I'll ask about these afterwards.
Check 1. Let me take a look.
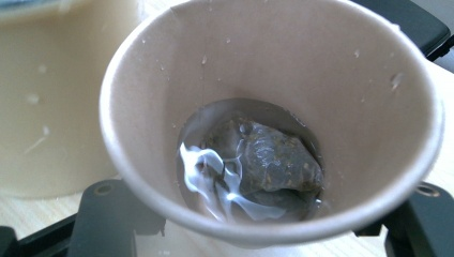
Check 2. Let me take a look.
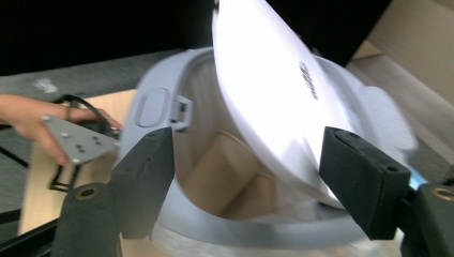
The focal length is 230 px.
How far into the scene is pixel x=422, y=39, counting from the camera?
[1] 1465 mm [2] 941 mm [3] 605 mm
1
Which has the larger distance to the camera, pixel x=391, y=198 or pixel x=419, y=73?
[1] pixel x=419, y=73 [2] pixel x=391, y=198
1
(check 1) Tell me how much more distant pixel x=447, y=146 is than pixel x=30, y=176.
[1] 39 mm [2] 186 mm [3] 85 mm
3
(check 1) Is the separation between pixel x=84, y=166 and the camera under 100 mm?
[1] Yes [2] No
2
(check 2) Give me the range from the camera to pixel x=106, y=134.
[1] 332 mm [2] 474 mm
1
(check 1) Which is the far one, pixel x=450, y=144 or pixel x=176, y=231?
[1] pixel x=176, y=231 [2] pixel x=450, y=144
2
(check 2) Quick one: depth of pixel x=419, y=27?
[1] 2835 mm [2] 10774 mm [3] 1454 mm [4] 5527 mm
3
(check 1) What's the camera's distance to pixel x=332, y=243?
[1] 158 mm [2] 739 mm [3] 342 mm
1
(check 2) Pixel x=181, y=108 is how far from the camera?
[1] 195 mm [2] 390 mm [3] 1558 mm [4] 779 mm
1
